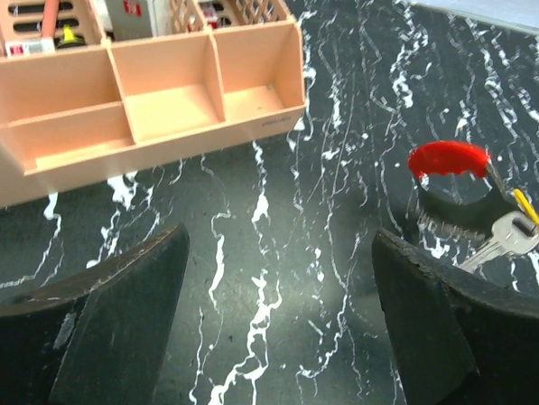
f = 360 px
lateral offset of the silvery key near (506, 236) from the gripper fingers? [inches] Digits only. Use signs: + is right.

6.0

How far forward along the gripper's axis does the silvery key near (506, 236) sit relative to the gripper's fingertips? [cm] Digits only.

4.9

